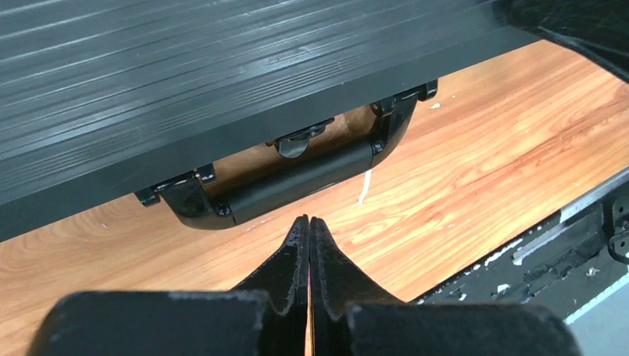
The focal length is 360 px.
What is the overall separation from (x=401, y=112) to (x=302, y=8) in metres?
0.10

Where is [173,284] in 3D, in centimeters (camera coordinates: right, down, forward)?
(-8.4, 6.4, 21.6)

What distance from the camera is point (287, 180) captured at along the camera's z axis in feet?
0.67

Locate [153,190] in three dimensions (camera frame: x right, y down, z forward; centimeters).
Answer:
(-6.8, 0.5, 15.2)

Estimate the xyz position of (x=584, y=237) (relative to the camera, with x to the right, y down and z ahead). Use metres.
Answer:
(0.255, 0.056, 0.340)

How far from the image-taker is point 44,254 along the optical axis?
7.42 inches

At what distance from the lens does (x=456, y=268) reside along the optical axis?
293 millimetres

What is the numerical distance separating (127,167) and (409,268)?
225mm

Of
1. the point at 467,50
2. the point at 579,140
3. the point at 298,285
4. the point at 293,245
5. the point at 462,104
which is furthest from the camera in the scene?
the point at 579,140

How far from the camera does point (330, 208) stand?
240 millimetres

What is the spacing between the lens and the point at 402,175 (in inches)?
9.97

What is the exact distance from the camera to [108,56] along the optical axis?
0.09 metres

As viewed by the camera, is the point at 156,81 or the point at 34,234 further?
the point at 34,234

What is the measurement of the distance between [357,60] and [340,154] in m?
0.10

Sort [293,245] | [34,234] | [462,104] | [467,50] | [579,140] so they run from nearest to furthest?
[293,245], [467,50], [34,234], [462,104], [579,140]

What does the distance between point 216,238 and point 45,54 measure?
0.15 metres

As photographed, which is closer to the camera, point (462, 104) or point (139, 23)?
point (139, 23)

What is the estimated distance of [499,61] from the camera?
259mm

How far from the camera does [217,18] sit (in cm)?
10.0

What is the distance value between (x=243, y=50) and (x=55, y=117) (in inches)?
2.05

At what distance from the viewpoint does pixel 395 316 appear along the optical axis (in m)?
0.03

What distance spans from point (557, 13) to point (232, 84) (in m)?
0.10

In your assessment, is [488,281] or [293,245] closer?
[293,245]
